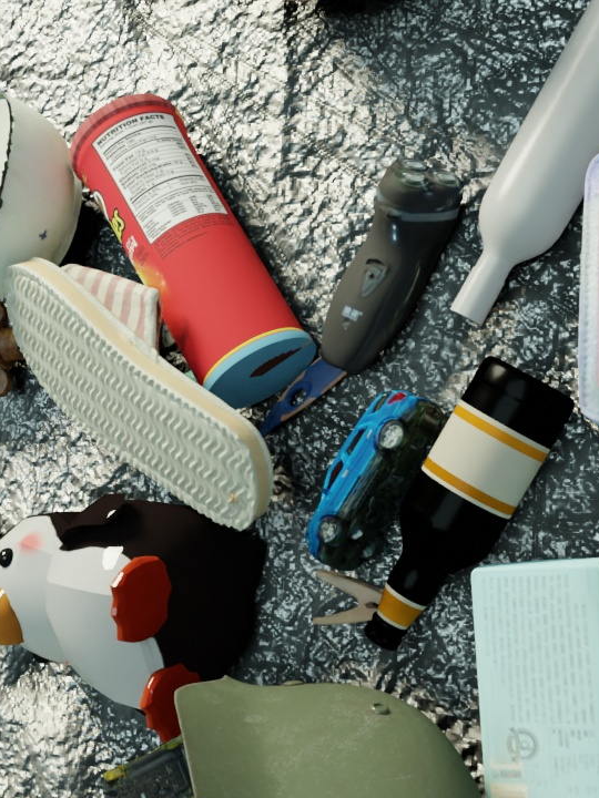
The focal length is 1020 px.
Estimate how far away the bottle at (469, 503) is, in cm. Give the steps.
Opposite edges: (533, 378), (375, 644)
Real span across the view ≈ 18.2 cm
Apparent span = √((533 - 375)² + (644 - 378)²) = 309 px
Depth = focal length · real span / apparent span = 1020 · 18.2 / 309 = 60.1 cm
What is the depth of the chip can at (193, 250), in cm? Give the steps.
Opposite edges: (105, 104), (277, 393)
Real span across the view ≈ 22.9 cm
Apparent span = √((277 - 105)² + (393 - 104)²) = 336 px
Depth = focal length · real span / apparent span = 1020 · 22.9 / 336 = 69.5 cm
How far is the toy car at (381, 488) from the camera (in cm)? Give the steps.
Opposite edges: (411, 393), (328, 567)
Real span across the view ≈ 11.9 cm
Apparent span = √((411 - 328)² + (567 - 393)²) = 193 px
Depth = focal length · real span / apparent span = 1020 · 11.9 / 193 = 62.9 cm
